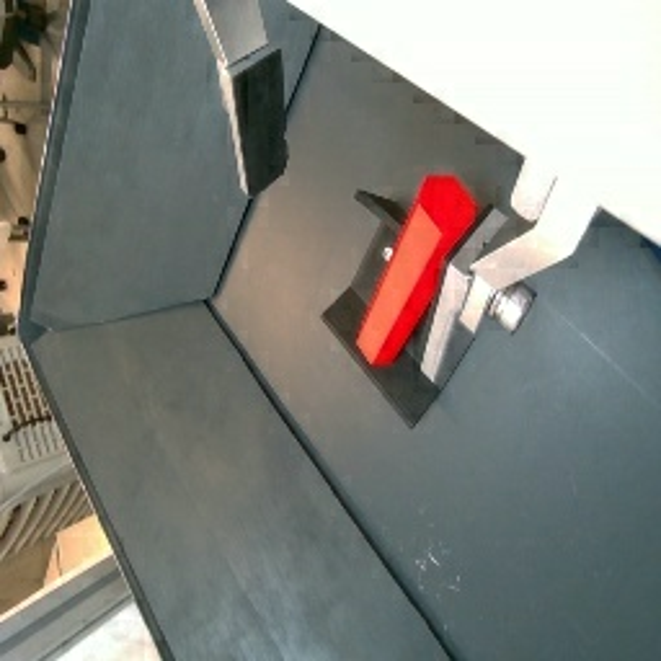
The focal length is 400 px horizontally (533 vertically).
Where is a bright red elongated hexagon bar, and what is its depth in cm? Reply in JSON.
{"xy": [445, 213], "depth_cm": 25.0}
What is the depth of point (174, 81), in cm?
42.3
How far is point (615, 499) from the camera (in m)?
0.310
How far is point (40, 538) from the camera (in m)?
1.224
